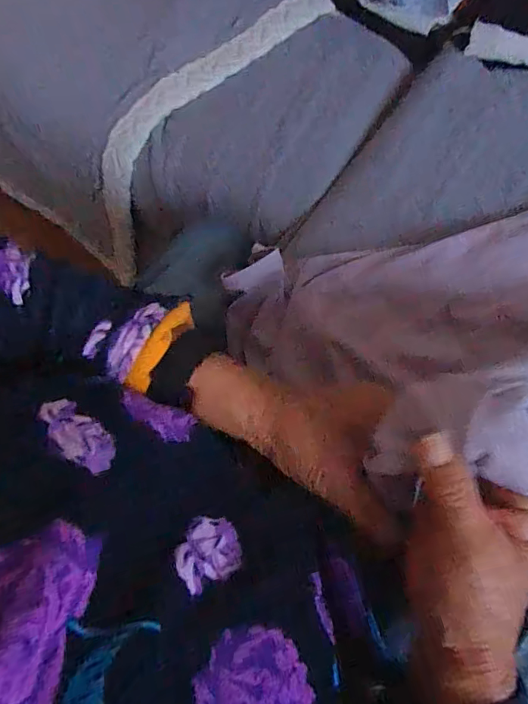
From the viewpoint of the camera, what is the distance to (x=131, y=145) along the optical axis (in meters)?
0.62

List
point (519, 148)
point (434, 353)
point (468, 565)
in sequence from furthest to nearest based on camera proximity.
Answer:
point (519, 148)
point (434, 353)
point (468, 565)

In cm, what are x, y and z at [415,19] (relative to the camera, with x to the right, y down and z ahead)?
(21.1, -46.6, 59.7)

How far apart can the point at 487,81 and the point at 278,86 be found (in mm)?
279

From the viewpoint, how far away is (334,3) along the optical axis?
64.9 cm

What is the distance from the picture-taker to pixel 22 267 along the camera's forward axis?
0.29m

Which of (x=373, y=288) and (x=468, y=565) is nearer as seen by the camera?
(x=468, y=565)

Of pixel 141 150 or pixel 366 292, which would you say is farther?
pixel 141 150

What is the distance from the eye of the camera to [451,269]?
446mm

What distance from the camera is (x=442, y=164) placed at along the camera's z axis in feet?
1.68

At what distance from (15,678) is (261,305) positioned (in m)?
0.36

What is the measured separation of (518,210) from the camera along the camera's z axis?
480mm

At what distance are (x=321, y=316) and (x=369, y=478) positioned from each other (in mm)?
210

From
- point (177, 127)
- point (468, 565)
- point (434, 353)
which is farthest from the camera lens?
point (177, 127)

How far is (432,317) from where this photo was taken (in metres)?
0.44

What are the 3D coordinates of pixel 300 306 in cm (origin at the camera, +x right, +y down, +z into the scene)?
(3.9, -4.8, 46.7)

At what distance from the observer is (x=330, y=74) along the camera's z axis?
60.0 centimetres

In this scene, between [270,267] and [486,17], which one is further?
[486,17]

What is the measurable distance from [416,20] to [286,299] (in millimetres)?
466

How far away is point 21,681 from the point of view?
0.492 ft

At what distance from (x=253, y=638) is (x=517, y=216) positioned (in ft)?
1.55

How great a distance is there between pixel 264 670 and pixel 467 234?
423 mm

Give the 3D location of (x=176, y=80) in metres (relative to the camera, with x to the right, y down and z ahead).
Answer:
(-0.115, -0.367, 0.617)
